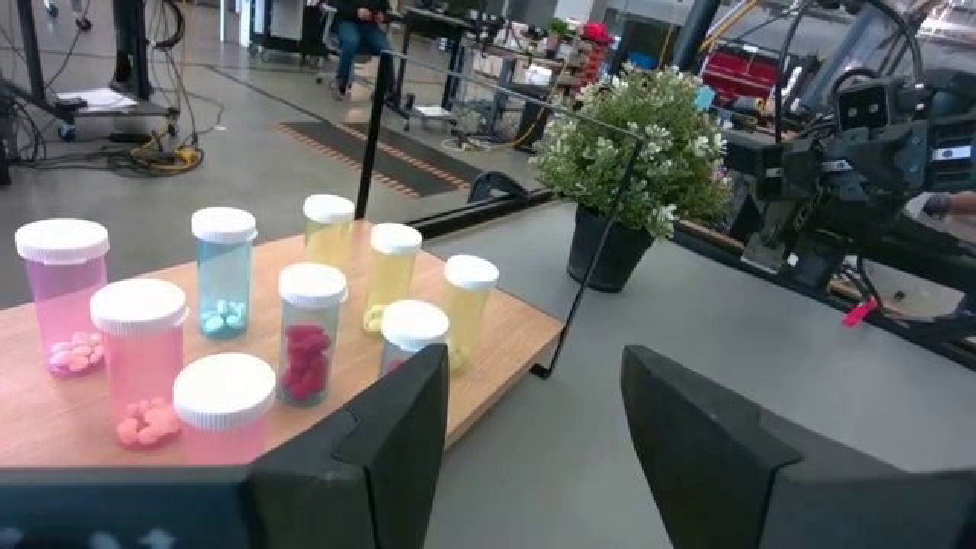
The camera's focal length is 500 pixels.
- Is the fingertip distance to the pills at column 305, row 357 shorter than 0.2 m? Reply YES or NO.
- YES.
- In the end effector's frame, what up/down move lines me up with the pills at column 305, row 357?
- Down: 0.050 m.
